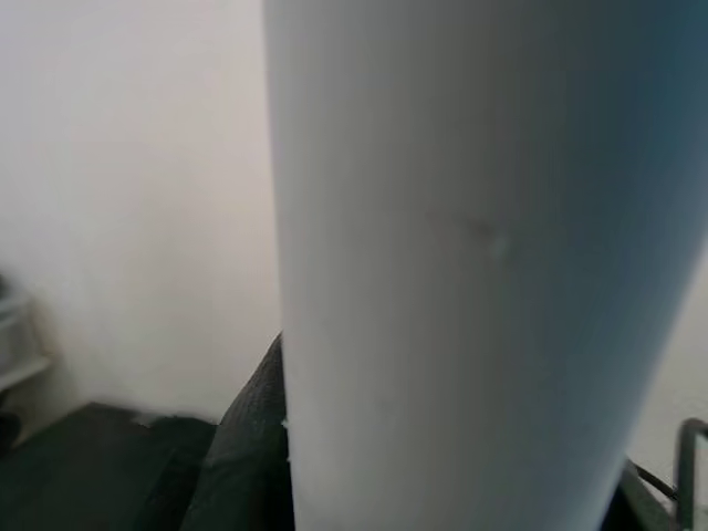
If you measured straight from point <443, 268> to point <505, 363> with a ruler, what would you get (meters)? about 0.016 m
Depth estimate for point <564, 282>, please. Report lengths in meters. about 0.060 m
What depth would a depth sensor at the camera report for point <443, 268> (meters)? about 0.058 m
